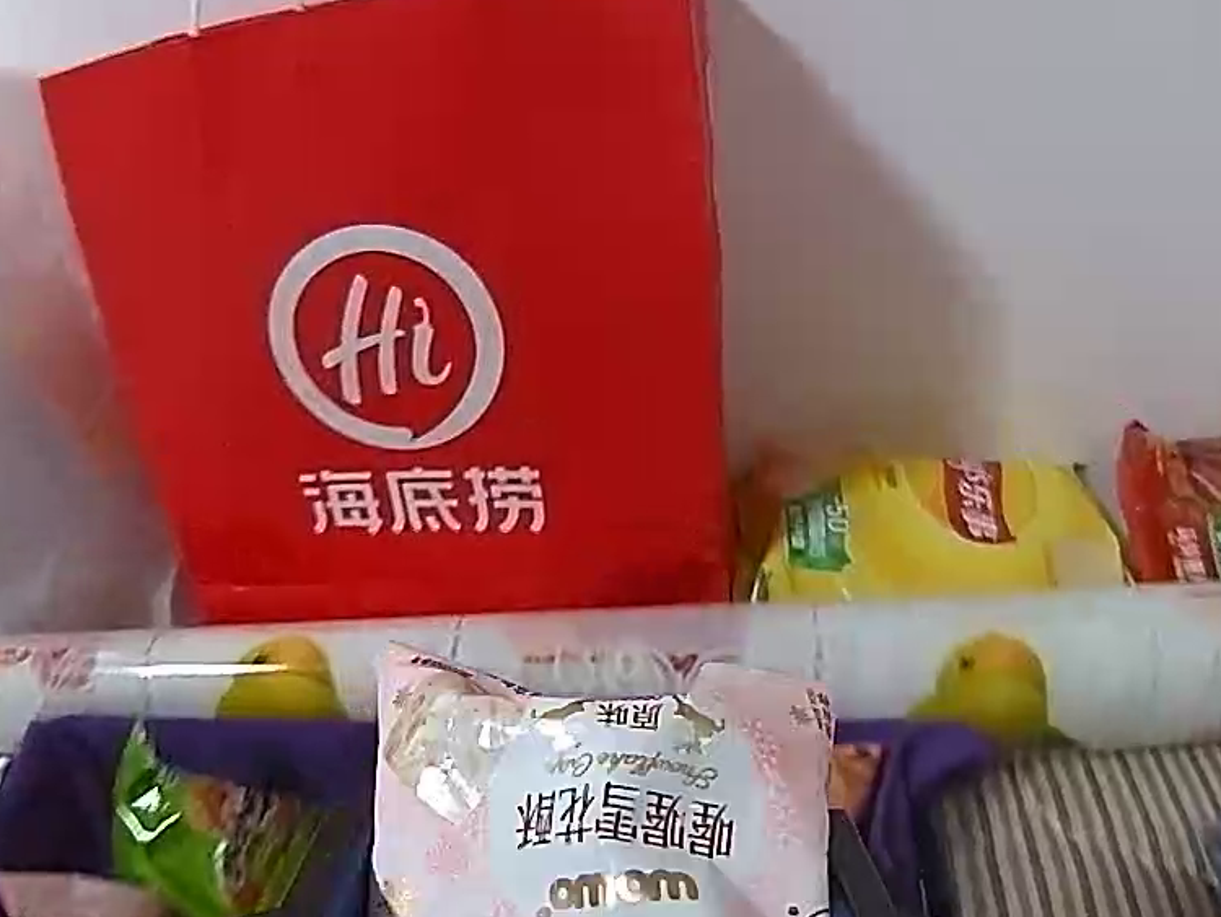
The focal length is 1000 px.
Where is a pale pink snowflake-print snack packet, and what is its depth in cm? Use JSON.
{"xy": [564, 852], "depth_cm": 9.7}
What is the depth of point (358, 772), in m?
0.342
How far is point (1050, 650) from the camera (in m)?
0.315
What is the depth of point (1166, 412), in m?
0.432
